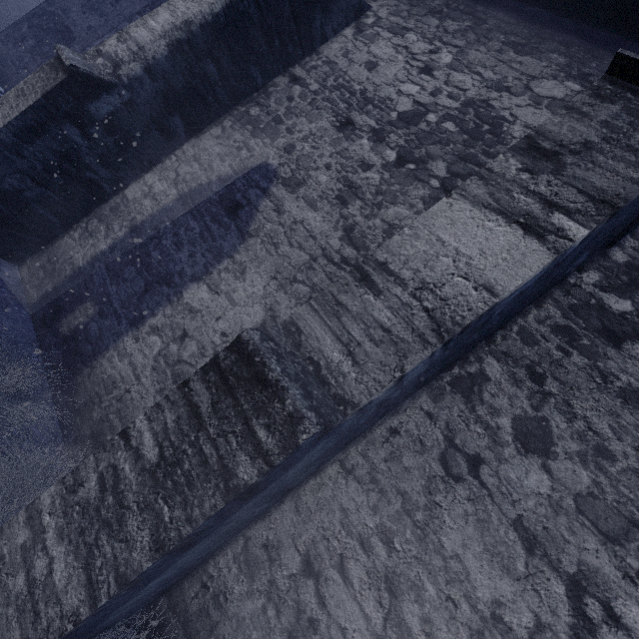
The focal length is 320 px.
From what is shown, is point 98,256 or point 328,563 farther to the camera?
point 98,256

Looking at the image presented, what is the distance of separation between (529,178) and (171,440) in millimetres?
2237

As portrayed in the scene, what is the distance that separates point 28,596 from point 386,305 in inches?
81.8

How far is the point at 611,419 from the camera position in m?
2.11

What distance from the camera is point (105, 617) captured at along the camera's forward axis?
1.58 metres

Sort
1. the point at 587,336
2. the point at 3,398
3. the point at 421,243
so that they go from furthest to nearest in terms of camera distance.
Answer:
the point at 3,398 > the point at 587,336 > the point at 421,243

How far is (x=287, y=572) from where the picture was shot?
7.35ft

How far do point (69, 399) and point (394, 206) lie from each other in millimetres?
3609

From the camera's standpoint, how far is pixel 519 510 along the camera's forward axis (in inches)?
81.0

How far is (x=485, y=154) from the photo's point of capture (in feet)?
10.2

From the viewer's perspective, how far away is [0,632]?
137 centimetres

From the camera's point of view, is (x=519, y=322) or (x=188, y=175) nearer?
(x=519, y=322)

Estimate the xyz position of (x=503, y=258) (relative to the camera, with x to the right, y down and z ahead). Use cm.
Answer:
(90, -30, 157)

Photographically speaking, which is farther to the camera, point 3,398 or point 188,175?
point 188,175

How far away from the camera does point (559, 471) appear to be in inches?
81.9

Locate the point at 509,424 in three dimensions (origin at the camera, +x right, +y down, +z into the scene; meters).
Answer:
(1.33, 0.74, 2.24)

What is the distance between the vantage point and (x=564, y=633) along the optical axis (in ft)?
5.95

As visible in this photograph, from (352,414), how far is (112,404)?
8.78 feet

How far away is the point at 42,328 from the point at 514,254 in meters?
4.67

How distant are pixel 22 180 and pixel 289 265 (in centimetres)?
325

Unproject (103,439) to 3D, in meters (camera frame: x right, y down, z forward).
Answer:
(-2.01, 1.12, 2.97)

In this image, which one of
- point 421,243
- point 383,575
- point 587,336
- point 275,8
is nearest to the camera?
point 421,243

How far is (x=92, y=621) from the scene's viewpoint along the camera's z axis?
4.74ft
